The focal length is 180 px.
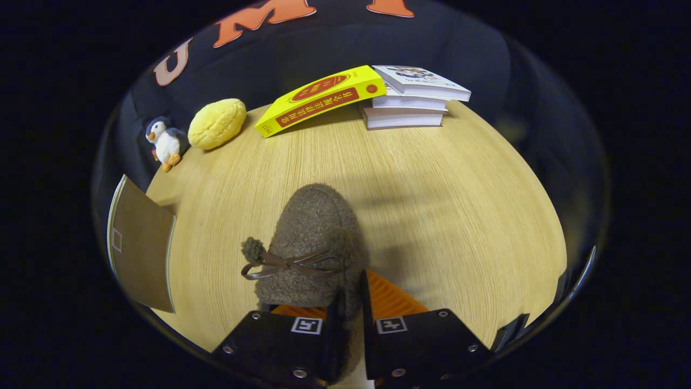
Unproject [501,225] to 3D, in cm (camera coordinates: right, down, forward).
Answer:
(19.9, 3.7, 17.1)

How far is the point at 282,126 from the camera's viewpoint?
0.298 meters

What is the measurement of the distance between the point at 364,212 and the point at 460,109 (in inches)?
17.46

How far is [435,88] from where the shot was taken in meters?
0.230

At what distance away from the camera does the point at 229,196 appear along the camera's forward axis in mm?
243

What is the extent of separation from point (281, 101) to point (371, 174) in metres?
0.318

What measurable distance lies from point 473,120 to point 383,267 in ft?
1.443

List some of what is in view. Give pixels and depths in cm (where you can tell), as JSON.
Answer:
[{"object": "shoe", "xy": [310, 237], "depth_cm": 12.9}, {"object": "lumpy yellow plush", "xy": [217, 123], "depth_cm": 27.9}, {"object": "glossy yellow book", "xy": [321, 100], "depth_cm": 25.6}, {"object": "brown panel", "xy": [140, 242]}, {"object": "table", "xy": [459, 216], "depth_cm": 18.6}, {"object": "small plush penguin", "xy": [165, 141]}]

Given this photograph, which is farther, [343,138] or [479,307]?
[343,138]

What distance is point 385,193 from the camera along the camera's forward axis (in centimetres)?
21.4

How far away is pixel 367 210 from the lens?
20.3 cm

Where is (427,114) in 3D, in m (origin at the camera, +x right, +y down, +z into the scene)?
(0.143, -0.185, 0.271)

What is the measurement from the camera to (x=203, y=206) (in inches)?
9.49

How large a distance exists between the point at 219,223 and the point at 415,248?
0.274 m

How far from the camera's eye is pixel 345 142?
10.72 inches

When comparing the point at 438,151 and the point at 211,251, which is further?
the point at 438,151

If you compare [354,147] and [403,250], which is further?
[354,147]

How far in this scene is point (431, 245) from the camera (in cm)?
17.2
